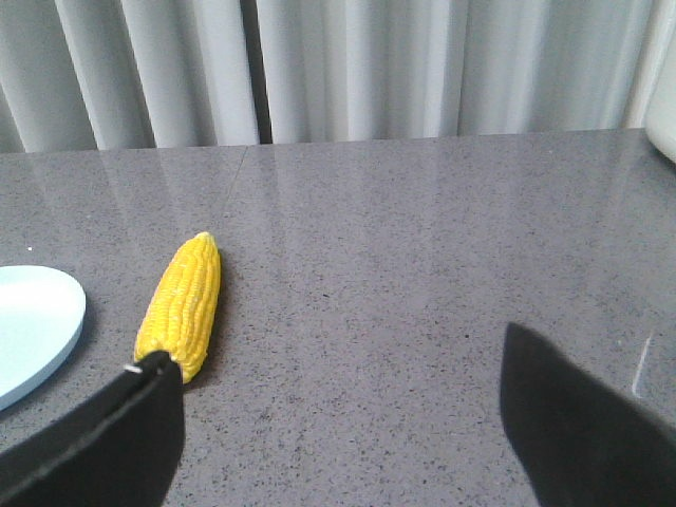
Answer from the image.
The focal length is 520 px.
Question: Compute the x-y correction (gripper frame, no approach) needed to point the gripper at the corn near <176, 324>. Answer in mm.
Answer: To line the gripper up with the corn near <176, 324> in its own frame, it should move 117 mm to the left and 115 mm down.

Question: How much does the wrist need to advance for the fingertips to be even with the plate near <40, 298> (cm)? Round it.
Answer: Roughly 32 cm.

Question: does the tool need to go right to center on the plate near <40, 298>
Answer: Nope

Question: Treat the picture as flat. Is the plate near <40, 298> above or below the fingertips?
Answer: The plate near <40, 298> appears above the fingertips in the picture.

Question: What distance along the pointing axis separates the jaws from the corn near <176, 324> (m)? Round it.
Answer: About 0.23 m.

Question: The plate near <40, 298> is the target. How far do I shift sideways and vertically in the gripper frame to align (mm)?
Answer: Move 267 mm to the left and 141 mm down.

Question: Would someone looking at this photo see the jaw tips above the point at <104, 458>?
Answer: Yep.

